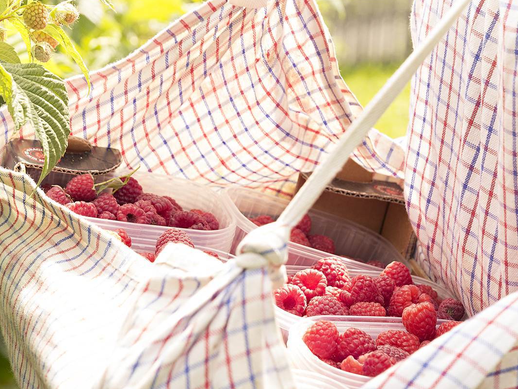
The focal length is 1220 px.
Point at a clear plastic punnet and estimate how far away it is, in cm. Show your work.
Position in the image: (321, 223)
Opposite edges: (228, 203), (403, 261)
Size in the image = √((403 − 228)² + (261 − 203)²) = 184 px
Actual size ≈ 13.3 cm
Depth = focal length × actual size / size in the image = 1220 × 13.3 / 184 = 88.2 cm
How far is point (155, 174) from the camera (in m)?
0.861
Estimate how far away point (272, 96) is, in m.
0.859
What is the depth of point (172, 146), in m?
0.864
